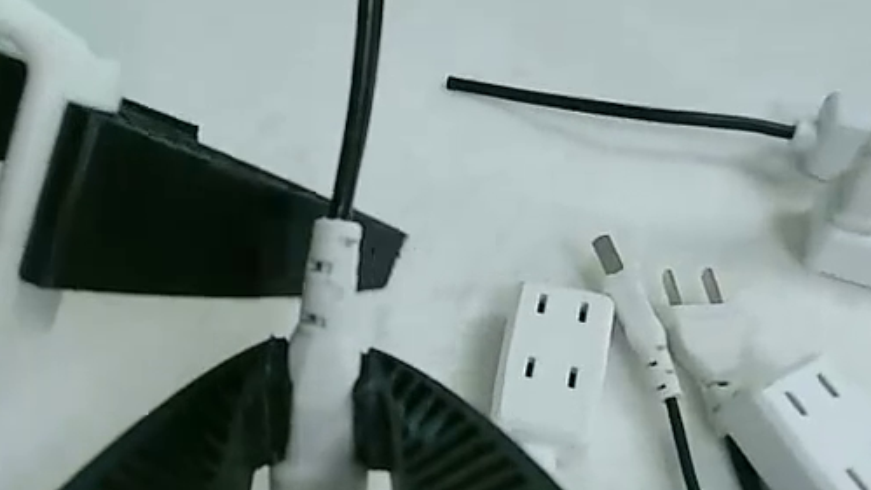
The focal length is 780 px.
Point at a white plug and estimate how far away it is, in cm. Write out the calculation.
Pixel: (559, 326)
Opposite edges: (500, 366), (601, 386)
Size in pixels = sqrt((601 - 500)**2 + (386 - 366)**2) = 103 px
Actual size ~ 2.8 cm
Distance from the camera = focal length * actual size / size in pixels = 780 * 2.8 / 103 = 21.2 cm
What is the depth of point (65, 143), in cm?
11.2
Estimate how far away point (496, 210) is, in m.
0.282
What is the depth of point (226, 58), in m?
0.345
